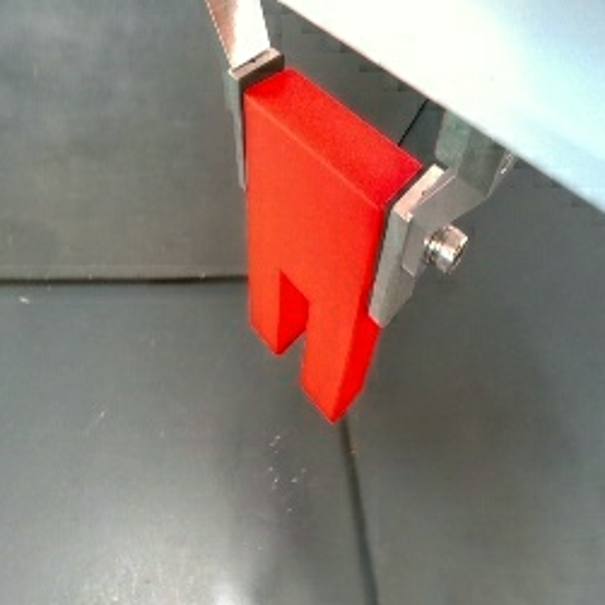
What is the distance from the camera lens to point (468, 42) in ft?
0.22

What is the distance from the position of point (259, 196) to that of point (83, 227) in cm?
21.3

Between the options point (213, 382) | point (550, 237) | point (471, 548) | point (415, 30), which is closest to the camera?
point (415, 30)

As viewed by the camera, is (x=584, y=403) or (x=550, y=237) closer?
(x=584, y=403)

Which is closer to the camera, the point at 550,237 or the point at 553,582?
the point at 553,582

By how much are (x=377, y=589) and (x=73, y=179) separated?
0.31 metres

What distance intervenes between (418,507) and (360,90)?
0.24 meters

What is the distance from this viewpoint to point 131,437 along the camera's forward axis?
0.833 ft

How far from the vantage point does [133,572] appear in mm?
217

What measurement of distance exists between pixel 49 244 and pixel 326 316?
0.26 m

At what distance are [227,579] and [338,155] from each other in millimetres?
196

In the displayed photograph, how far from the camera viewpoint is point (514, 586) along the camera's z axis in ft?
0.59

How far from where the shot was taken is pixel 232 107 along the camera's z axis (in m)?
0.14

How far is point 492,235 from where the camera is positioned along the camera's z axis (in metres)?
0.24

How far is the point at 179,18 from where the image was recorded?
287 millimetres

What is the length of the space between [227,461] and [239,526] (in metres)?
0.03

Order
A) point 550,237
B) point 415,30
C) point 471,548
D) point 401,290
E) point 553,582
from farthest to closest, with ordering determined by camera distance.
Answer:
point 550,237 → point 471,548 → point 553,582 → point 401,290 → point 415,30

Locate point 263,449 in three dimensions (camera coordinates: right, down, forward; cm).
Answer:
(-2.7, 7.7, 26.1)

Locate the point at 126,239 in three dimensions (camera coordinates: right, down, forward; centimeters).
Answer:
(-14.3, -3.8, 30.4)

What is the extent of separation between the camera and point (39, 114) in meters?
0.28

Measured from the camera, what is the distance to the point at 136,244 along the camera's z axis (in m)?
0.30

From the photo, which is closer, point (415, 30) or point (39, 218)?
point (415, 30)

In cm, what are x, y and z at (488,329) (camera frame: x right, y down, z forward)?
(11.1, 1.2, 22.6)
